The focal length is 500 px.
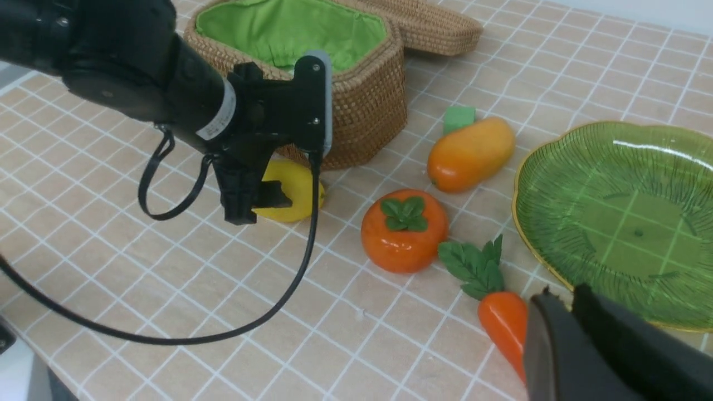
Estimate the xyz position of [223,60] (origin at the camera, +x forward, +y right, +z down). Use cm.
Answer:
(55.8, -15.9, -16.4)

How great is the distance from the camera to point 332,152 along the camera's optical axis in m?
0.565

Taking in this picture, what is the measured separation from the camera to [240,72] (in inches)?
16.86

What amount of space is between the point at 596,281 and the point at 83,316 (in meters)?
0.496

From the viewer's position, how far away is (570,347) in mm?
88

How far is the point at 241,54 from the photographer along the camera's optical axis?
1.797 ft

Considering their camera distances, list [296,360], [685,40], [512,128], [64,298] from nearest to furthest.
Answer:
[296,360] → [64,298] → [512,128] → [685,40]

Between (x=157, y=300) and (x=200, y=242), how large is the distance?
0.247 feet

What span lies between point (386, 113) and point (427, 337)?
0.855 feet

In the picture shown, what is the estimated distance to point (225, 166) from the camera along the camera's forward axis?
1.355 ft

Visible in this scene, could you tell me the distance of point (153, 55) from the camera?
0.292m

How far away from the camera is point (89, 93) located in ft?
0.949

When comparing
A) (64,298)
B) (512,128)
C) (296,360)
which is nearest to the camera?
(296,360)

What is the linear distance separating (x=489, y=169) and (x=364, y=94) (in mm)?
155

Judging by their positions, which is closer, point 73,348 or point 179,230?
point 73,348

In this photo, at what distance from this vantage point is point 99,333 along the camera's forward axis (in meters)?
0.487

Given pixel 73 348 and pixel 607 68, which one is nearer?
pixel 73 348

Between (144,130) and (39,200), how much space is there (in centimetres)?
15.4

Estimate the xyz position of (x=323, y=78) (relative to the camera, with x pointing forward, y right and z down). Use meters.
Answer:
(0.390, -0.034, -0.101)

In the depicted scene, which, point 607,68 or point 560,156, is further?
point 607,68

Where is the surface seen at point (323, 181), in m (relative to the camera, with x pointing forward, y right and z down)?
(0.591, -0.051, -0.033)

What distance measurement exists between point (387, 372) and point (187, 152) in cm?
39.2

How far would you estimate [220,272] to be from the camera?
52.0 centimetres
